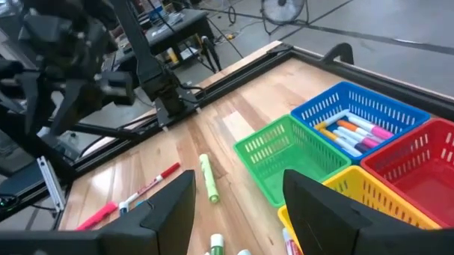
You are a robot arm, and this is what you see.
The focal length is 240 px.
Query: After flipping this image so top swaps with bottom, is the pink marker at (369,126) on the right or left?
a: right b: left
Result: a
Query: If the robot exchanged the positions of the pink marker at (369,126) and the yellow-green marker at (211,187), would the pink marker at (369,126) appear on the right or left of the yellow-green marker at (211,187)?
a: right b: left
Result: b
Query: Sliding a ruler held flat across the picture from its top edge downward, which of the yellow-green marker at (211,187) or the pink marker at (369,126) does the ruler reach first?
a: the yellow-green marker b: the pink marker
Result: b
